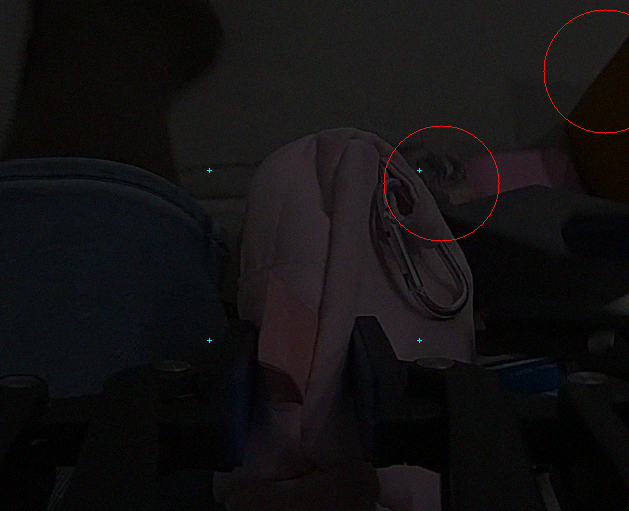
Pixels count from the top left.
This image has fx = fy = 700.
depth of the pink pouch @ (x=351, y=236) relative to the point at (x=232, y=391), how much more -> The pink pouch @ (x=351, y=236) sits deeper in the scene than the point at (x=232, y=391), by 4.6 cm.
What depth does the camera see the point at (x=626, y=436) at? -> The distance between the lens and the point at (x=626, y=436) is 7.8 cm.
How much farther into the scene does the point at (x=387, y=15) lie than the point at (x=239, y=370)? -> The depth of the point at (x=387, y=15) exceeds that of the point at (x=239, y=370) by 32.8 cm.
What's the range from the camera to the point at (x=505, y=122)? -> The camera sees the point at (x=505, y=122) at a depth of 41.6 cm.
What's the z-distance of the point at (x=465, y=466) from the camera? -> The distance between the lens and the point at (x=465, y=466) is 7.8 cm.
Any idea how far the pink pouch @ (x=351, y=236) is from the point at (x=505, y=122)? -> The straight-line distance between the pink pouch @ (x=351, y=236) and the point at (x=505, y=122) is 29.5 cm.
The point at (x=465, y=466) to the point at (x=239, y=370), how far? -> A straight line from the point at (x=465, y=466) to the point at (x=239, y=370) would be 4.7 cm long.
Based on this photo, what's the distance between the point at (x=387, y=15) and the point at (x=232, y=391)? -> Going straight from the point at (x=387, y=15) to the point at (x=232, y=391) covers 38.6 cm.
